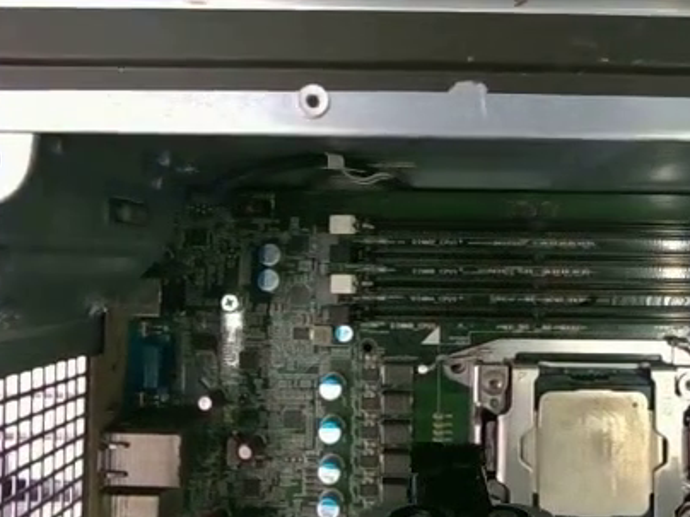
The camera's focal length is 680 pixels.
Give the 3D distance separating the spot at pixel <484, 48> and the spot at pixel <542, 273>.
15.7 centimetres
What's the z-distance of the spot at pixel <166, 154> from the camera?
18.0 centimetres
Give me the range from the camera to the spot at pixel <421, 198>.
24.5 centimetres
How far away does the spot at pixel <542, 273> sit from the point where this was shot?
24.0 centimetres
